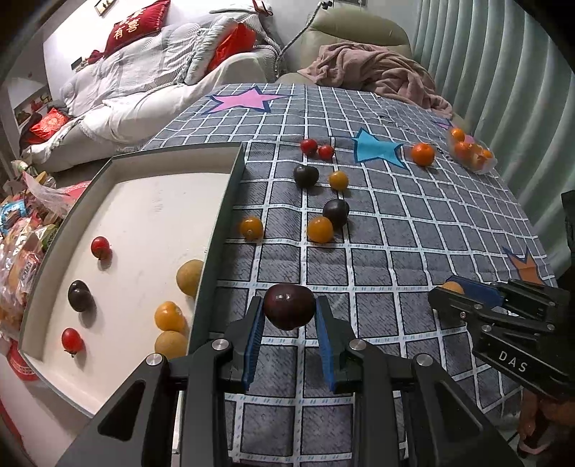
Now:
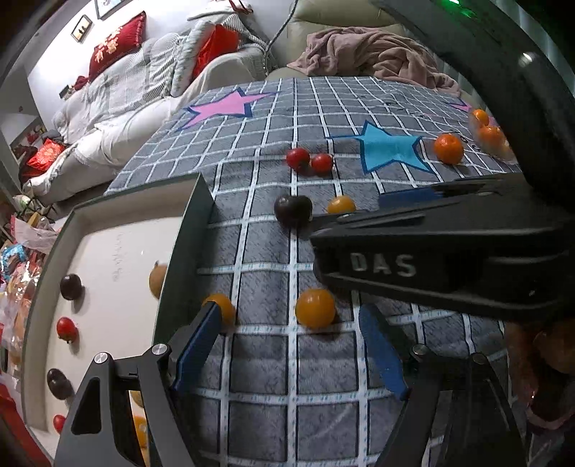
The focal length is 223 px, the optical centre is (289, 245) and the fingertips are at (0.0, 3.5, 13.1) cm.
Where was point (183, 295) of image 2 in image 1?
[227, 220]
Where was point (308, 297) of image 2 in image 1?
[316, 220]
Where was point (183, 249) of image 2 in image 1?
[230, 192]
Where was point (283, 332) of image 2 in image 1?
[297, 245]
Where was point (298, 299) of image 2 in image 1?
[308, 225]
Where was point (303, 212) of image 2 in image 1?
[312, 178]
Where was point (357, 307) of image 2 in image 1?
[346, 236]
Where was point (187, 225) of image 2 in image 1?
[234, 173]
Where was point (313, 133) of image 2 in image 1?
[319, 132]
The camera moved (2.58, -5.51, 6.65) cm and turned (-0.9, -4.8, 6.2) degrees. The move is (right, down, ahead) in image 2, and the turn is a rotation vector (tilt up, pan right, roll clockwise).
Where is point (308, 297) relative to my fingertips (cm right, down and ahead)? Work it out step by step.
Match in image 1: (316, 220)
Lens distortion: small
Without the rotation = (316, 220) rotated by (0.9, 4.8, -6.2) degrees = (332, 212)
Parallax in y = 212 - 297 = -85 px
Pixels from centre = 212 - 245 = -33 px
Depth = (focal length * move down - pixels from centre * move ahead) / parallax = (223 * (-5.51) - (-33) * 6.65) / (-85) = (-1228.73 - (-219.45)) / (-85) = -1009.28 / (-85) = 11.9 cm
Right of the camera = (x - centre x) * depth / focal length = (308 - 289) * 11.9 / 223 = 1.0 cm
Down from the camera = (y - centre y) * depth / focal length = (297 - 245) * 11.9 / 223 = 2.8 cm
From the fingertips = (right, down, depth) - fingertips = (1.0, 2.8, 11.9) - (0.0, 3.5, 13.1) = (1.0, -0.7, -1.2) cm
Between the fingers? yes
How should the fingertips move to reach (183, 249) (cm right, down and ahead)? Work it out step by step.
Match in image 1: (230, 192)
Lens distortion: too large to triangulate
Depth ~ 13.5 cm
Right of the camera ~ -7.0 cm
Down from the camera ~ 0.2 cm
From the fingertips = (right, down, depth) - fingertips = (-7.0, 0.2, 13.5) - (0.0, 3.5, 13.1) = (-7.0, -3.3, 0.4) cm
Between the fingers? no
